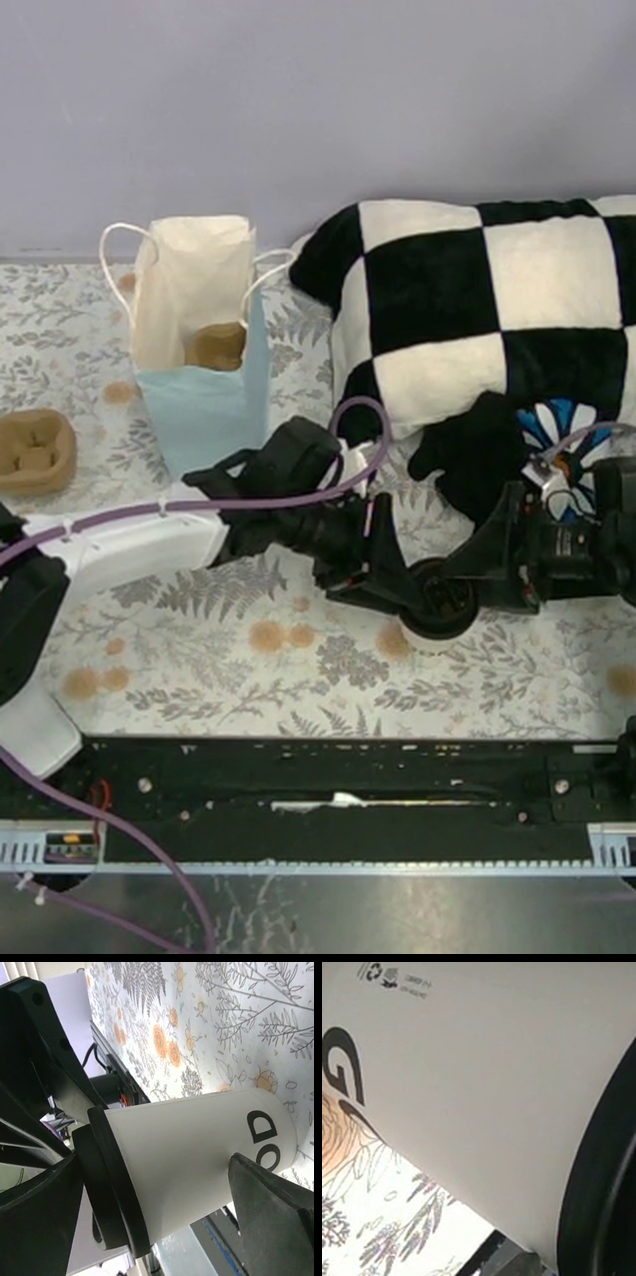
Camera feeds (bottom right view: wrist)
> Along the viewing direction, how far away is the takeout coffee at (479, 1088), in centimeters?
13.5
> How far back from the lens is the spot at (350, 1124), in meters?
0.219
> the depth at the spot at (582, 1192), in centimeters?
11.4
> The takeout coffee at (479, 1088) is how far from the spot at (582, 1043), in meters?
0.025
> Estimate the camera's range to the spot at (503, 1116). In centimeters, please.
13.0
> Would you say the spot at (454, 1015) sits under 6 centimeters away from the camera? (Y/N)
N
